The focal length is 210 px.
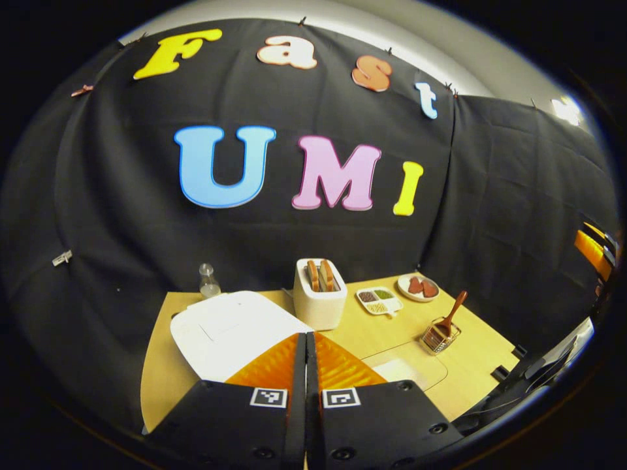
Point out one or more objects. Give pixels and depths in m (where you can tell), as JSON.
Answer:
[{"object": "white rice cooker", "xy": [230, 329]}, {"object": "wire chopstick holder", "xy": [440, 336]}, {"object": "wooden spoon", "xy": [458, 302], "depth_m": 0.467}, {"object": "white toaster", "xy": [320, 294], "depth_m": 0.534}, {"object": "glass bottle", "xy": [209, 281]}, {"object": "wooden table", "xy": [475, 365]}]

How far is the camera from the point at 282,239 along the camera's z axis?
0.763 meters

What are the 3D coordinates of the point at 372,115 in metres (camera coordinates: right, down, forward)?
(0.248, -0.555, 0.700)

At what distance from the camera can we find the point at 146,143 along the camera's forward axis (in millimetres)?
447

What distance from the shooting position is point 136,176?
470mm

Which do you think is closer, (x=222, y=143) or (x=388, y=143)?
(x=222, y=143)

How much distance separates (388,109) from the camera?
71.1 cm

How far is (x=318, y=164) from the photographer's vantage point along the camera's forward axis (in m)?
0.707

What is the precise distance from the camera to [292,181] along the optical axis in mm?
700

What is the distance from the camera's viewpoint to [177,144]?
1.641ft

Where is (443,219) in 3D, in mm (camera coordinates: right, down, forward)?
(750, -103, 1040)

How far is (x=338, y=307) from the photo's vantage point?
1.815 ft

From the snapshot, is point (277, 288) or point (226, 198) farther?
point (277, 288)

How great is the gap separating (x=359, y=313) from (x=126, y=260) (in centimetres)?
89.4

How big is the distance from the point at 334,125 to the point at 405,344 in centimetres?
88.7

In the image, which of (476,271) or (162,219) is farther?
(476,271)

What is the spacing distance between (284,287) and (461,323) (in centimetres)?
80.0

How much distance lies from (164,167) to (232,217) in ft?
1.022
